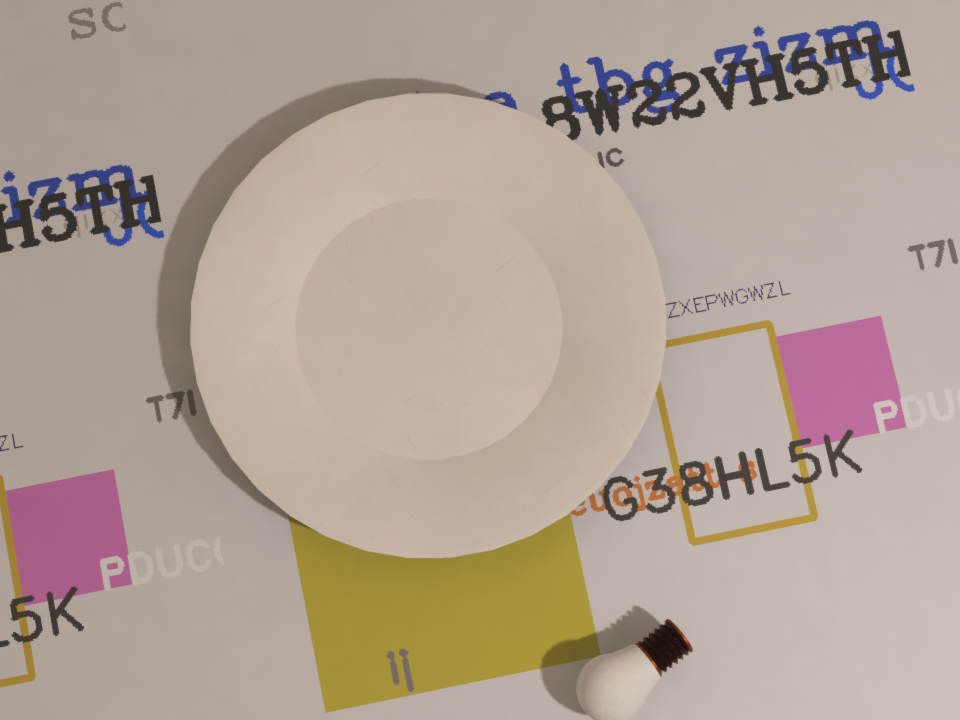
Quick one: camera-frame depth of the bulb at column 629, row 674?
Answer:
87.5 centimetres
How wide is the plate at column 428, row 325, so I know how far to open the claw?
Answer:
19.2 centimetres
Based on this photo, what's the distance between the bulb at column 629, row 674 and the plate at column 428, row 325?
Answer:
16.5 centimetres
